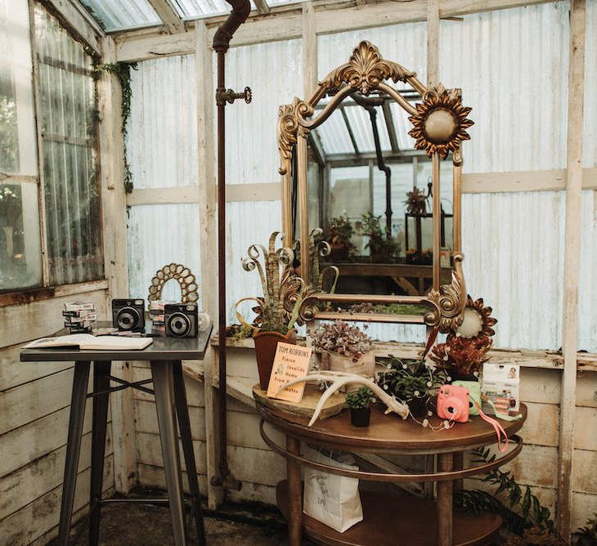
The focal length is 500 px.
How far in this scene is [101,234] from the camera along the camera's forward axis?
2771 millimetres

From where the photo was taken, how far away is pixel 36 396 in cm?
231

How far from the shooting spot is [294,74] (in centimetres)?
244

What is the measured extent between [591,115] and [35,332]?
257cm

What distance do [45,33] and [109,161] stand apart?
65 cm

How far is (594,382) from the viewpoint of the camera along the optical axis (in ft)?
6.94

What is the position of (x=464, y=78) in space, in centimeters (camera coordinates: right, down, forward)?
(72, -84, 218)

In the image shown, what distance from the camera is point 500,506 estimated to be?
7.13ft

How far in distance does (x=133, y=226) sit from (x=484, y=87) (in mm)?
1910

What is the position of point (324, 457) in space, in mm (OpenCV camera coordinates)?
(96, 688, 1882)

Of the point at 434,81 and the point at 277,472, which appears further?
the point at 277,472

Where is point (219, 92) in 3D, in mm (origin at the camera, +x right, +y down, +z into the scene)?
(-360, -824, 2303)

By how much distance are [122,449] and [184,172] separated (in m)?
1.57

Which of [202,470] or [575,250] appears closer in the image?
[575,250]

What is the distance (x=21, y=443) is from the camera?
7.30 feet

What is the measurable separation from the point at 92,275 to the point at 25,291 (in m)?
0.47

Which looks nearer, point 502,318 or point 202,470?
point 502,318

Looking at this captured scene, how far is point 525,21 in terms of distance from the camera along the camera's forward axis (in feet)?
6.89

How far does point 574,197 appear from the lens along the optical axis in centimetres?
205

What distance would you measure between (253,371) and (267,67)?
153cm

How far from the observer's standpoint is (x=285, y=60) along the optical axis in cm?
246
